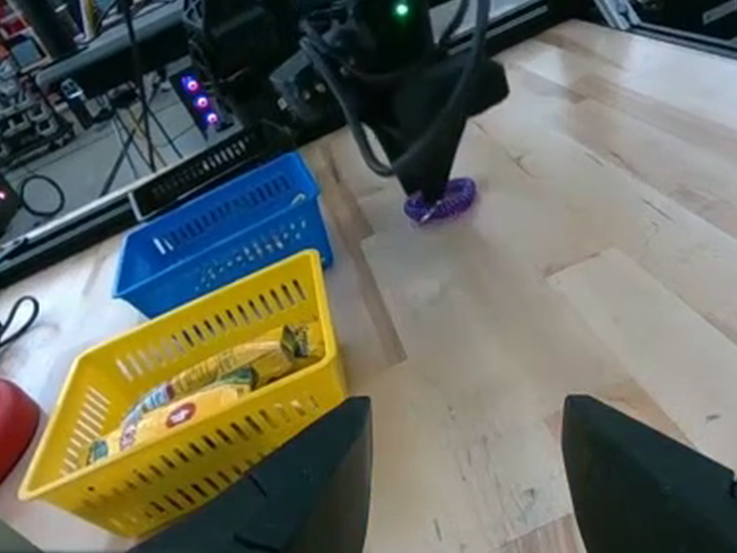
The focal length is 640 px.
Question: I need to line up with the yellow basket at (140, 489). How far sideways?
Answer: left by 13.5 cm

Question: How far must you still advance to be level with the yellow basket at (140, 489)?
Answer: approx. 14.4 cm

